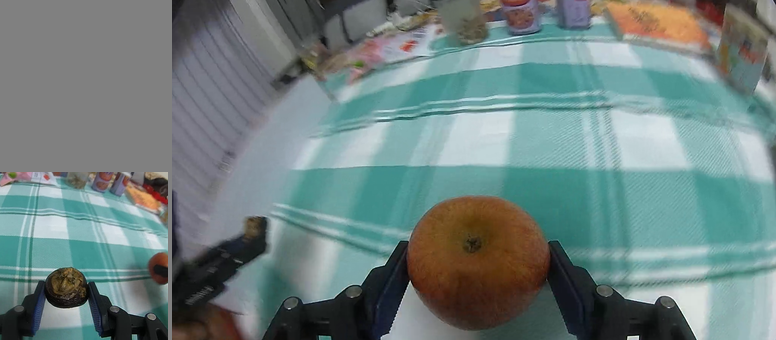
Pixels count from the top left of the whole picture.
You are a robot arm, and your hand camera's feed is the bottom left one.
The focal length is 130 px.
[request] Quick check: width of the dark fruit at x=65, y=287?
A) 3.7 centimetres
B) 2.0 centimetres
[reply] A
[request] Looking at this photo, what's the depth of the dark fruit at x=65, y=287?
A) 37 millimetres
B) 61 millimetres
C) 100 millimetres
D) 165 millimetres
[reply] C
